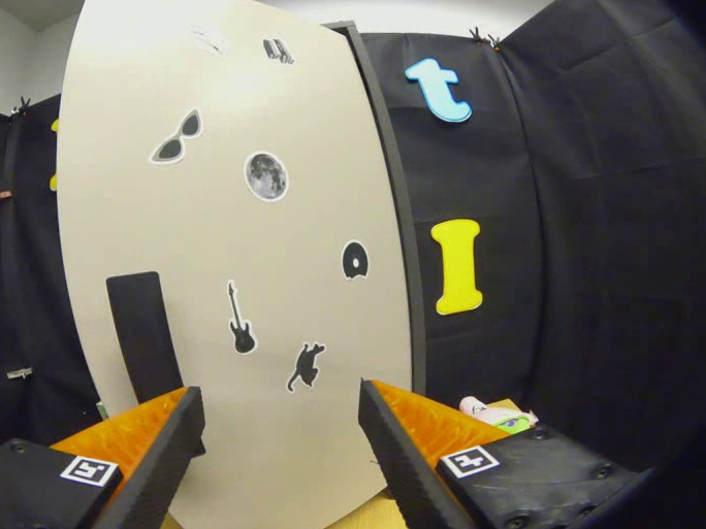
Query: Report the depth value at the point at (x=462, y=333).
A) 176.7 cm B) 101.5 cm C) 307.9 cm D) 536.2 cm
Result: B
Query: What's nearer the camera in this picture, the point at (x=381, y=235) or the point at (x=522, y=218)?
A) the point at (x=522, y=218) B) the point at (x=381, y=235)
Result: B
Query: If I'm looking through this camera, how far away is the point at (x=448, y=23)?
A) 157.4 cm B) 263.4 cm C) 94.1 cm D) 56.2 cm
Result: C
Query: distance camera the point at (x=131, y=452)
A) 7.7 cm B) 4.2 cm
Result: A
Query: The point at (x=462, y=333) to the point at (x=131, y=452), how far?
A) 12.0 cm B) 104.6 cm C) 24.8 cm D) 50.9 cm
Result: B
